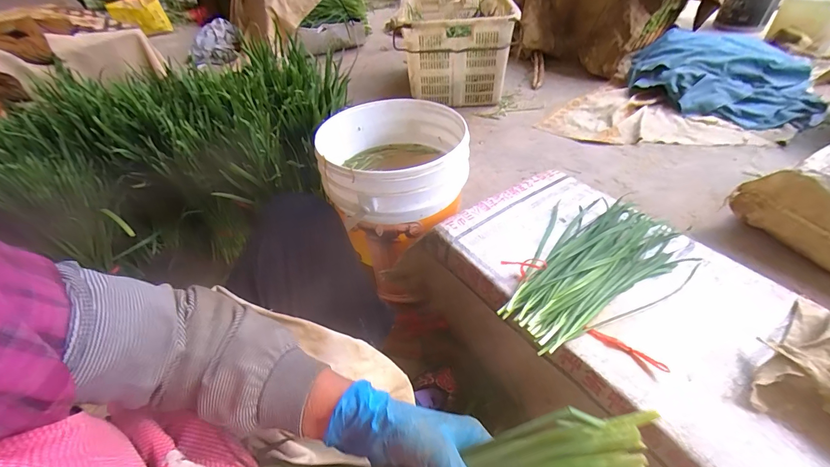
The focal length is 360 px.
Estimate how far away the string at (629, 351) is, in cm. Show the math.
Endpoints: (586, 331), (668, 368)
Real span ≈ 11.6 cm
Span in the image = √((668 − 586)² + (368 − 331)²) = 90 px
Distance from the camera = focal length × real span / span in the image = 360 × 11.6 / 90 = 46.4 cm
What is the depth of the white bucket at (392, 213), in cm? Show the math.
Endpoints: (396, 98), (396, 303)
Real span ≈ 41.8 cm
Span in the image = 303 − 98 = 205 px
Distance from the camera = focal length × real span / span in the image = 360 × 41.8 / 205 = 73.4 cm
